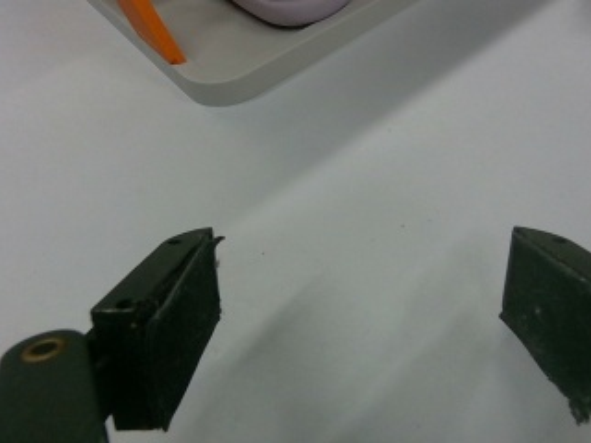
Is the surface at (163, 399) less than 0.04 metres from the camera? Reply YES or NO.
NO
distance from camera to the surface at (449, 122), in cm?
around 15.6 centimetres
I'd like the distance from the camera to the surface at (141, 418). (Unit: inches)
around 2.6 inches
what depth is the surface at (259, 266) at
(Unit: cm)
around 13.4 centimetres
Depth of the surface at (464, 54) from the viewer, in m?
around 0.179 metres
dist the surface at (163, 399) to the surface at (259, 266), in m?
around 0.068 metres
